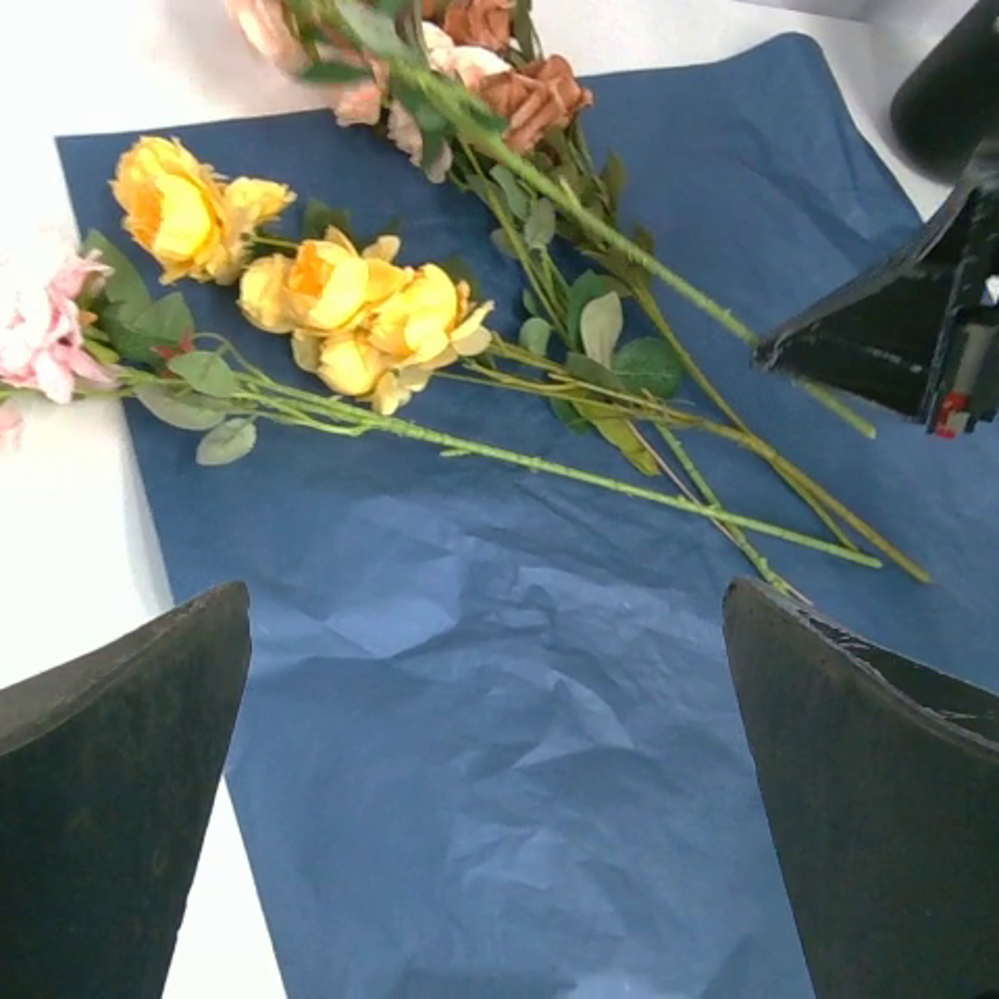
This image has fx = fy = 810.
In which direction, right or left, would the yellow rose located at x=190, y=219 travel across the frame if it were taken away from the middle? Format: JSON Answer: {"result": "left"}
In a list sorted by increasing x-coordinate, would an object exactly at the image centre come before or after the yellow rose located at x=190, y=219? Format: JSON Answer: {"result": "after"}
